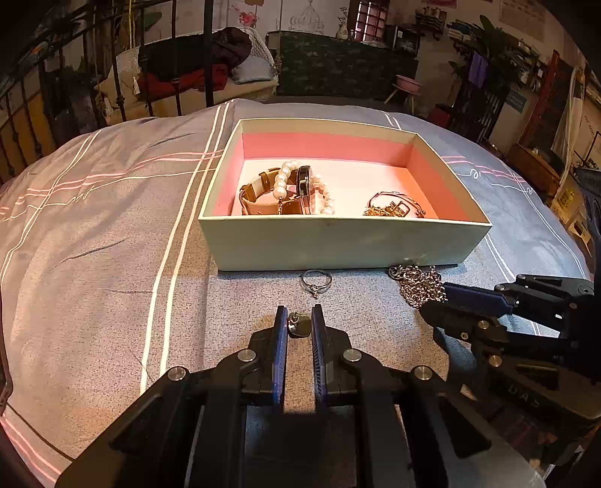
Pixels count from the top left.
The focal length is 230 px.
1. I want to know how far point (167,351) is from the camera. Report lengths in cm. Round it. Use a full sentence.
The estimated depth of point (167,351) from the camera is 11 cm.
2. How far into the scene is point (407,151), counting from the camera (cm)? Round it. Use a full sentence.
From where the picture was taken, point (407,151) is about 23 cm away.
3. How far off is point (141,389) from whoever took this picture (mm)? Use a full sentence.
The distance between the lens and point (141,389) is 91 mm.
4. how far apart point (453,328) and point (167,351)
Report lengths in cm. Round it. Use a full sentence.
Measured point to point, point (453,328) and point (167,351) are 17 cm apart.
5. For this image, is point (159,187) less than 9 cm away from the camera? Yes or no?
No.
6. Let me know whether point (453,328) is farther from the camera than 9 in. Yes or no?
No.
